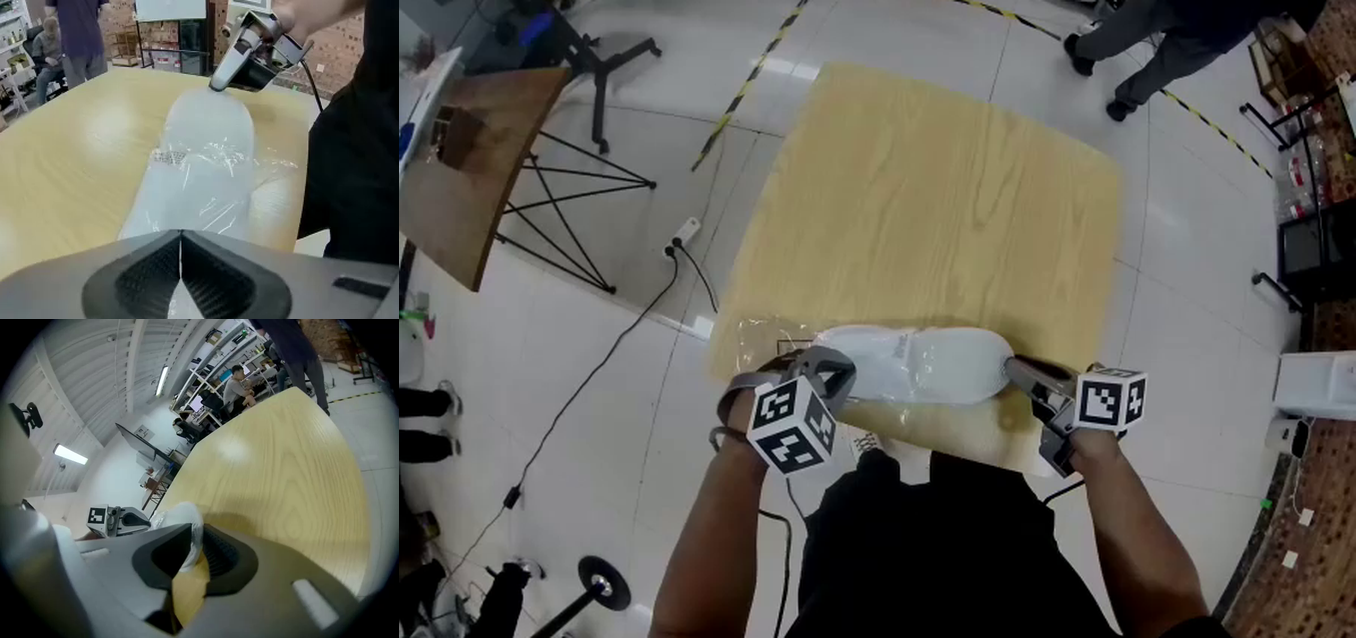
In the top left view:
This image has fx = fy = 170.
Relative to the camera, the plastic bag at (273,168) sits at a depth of 22 centimeters.
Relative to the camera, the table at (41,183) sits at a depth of 18 centimeters.
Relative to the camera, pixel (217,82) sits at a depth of 24 centimeters.
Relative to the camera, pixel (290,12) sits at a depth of 22 centimeters.
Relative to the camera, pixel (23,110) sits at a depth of 173 centimeters.
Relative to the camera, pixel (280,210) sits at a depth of 17 centimeters.
